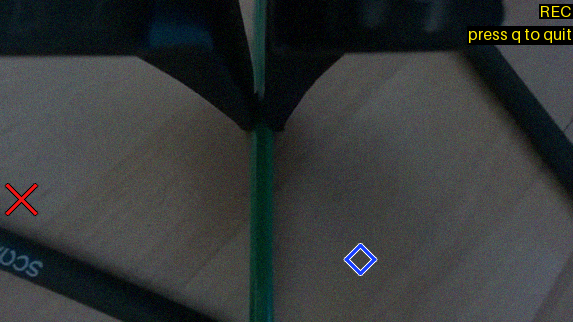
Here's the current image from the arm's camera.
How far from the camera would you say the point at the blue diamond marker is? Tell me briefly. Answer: Somewhere near 8.7cm.
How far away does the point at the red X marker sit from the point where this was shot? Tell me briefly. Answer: About 8.3cm from the camera.
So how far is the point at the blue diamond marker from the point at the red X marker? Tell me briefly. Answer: It's about 10.0cm.
